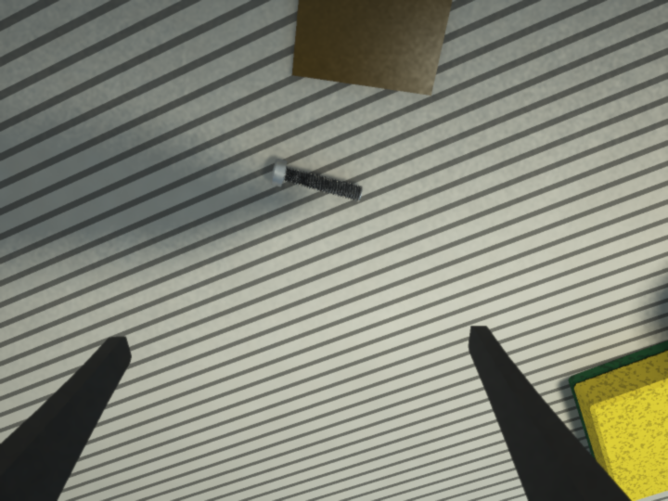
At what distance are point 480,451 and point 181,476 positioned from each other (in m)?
0.21

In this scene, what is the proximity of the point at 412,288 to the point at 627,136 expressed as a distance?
0.13 m

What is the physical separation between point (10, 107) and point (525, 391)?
0.742 feet

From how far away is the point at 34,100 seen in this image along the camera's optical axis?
0.19 metres

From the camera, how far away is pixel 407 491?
312 millimetres

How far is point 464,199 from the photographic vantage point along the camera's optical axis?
0.705 ft

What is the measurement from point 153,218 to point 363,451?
20.5cm

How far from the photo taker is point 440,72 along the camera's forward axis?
18.8 centimetres

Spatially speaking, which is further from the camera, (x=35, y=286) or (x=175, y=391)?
(x=175, y=391)

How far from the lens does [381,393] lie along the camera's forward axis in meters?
0.27

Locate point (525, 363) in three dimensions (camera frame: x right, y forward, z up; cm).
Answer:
(11.8, 26.3, -7.0)

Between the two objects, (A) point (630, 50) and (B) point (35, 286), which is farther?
(B) point (35, 286)

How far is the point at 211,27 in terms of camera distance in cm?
17.7

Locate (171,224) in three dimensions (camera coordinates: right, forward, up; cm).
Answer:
(-8.2, 21.4, 1.3)

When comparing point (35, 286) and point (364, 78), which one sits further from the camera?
point (35, 286)

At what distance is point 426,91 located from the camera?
0.620ft

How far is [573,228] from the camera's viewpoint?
0.736ft

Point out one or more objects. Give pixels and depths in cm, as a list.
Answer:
- sponge [628, 418]: 25.1 cm
- tile [371, 42]: 17.9 cm
- bolt [314, 181]: 19.8 cm
